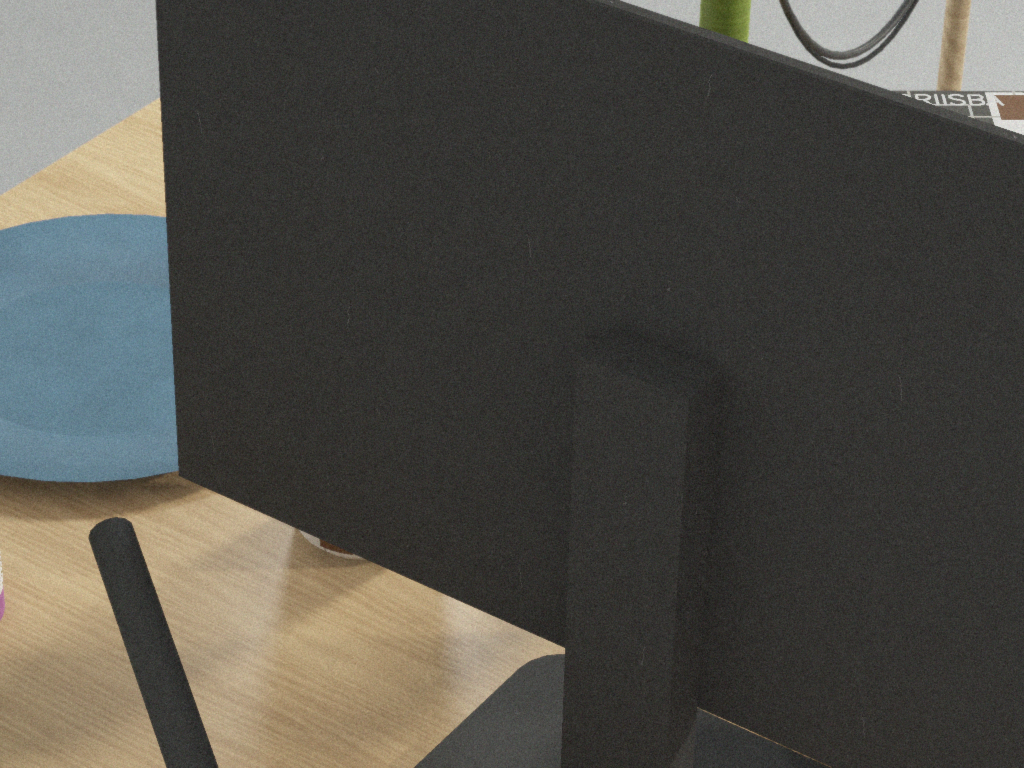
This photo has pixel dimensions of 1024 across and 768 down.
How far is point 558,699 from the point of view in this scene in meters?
1.565

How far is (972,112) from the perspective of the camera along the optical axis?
143.8cm

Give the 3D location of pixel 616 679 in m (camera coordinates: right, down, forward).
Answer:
(0.046, 0.131, 1.413)

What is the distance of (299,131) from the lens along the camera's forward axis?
1.402m

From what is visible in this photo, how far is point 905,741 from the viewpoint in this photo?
53.82 inches

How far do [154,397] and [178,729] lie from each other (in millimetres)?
404

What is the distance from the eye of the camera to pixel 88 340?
1.821 m

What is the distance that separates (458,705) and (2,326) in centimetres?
41.6

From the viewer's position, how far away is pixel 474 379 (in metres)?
1.413

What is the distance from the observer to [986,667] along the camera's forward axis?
1320 mm

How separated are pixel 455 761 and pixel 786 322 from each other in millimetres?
340

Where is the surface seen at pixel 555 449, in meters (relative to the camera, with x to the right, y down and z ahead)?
(0.019, 0.029, 1.405)

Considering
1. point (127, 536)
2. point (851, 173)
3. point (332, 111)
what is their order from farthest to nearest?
point (127, 536) > point (332, 111) > point (851, 173)

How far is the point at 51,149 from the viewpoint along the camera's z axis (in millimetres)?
3401

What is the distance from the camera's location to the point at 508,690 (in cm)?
156.9

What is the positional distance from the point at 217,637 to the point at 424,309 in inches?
11.10

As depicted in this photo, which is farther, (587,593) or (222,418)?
(222,418)

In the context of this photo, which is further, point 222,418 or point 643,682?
point 222,418

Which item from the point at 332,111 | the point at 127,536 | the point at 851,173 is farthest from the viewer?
the point at 127,536

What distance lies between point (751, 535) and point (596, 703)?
0.121 metres

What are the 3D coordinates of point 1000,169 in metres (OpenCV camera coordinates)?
(0.183, -0.080, 1.197)

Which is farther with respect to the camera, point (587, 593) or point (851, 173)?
point (587, 593)

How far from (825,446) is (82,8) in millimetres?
2468
